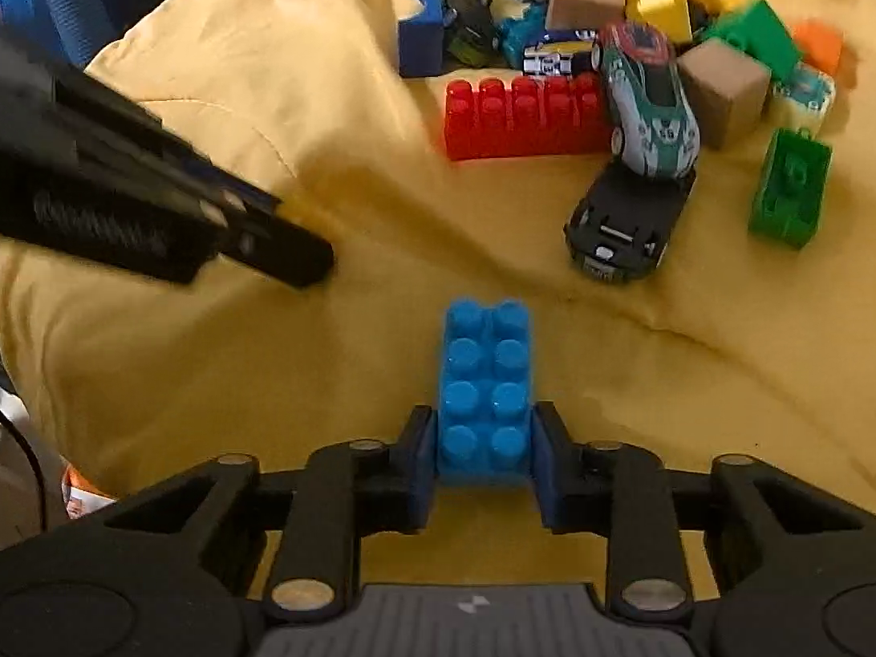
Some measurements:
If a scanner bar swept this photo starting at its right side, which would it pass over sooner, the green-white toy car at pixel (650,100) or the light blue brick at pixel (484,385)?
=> the green-white toy car
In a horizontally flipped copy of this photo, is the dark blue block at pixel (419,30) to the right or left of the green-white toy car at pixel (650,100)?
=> right
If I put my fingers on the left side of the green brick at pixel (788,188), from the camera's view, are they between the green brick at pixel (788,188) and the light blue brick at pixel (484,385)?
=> yes
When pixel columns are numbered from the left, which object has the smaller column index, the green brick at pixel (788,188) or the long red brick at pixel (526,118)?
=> the long red brick
